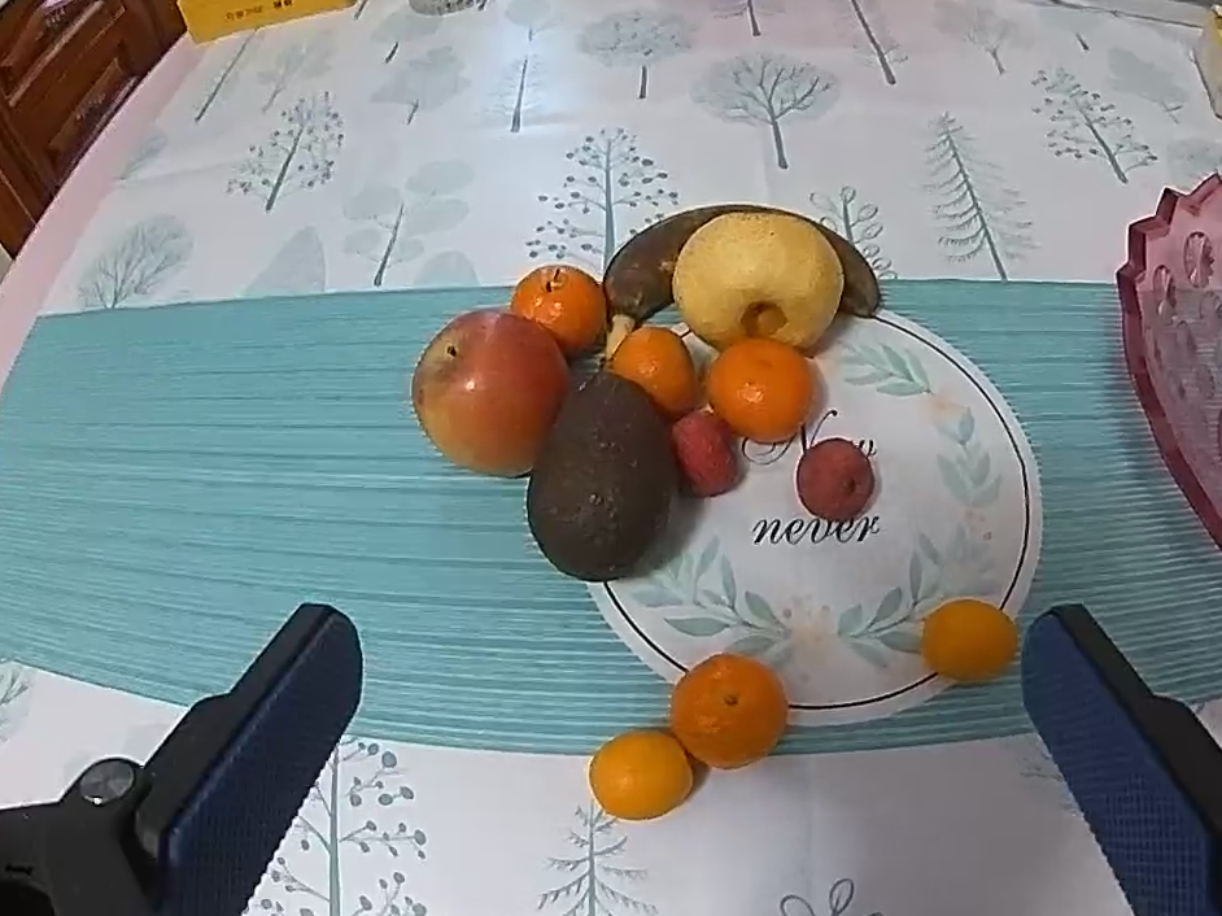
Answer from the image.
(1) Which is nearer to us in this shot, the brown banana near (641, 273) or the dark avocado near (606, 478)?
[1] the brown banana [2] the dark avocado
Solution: [2] the dark avocado
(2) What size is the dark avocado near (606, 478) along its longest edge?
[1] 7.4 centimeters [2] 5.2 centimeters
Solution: [1] 7.4 centimeters
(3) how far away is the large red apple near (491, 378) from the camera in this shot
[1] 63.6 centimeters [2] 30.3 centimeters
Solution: [2] 30.3 centimeters
